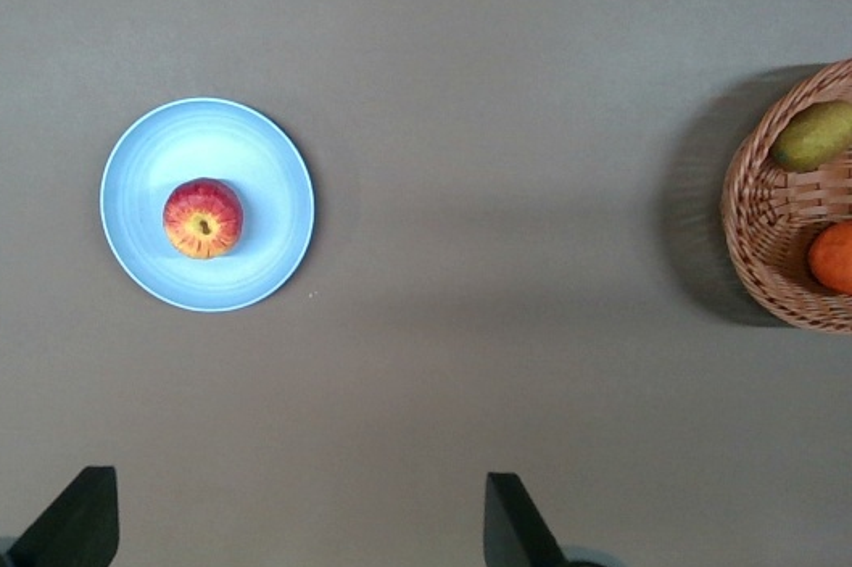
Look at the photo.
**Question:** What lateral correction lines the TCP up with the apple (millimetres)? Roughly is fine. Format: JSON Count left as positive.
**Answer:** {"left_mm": 111}

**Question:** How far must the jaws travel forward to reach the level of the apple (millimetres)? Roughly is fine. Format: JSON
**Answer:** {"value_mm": 383}

